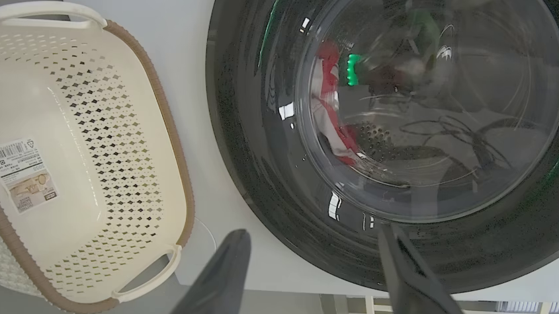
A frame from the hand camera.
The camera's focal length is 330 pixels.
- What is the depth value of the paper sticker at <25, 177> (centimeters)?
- Maybe 35.5 centimeters.
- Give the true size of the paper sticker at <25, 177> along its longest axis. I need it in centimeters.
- around 7.3 centimeters
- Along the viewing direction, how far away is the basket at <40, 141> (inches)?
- It's about 14.6 inches away.
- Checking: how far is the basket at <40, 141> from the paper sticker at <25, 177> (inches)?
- Best guess: 1.8 inches.
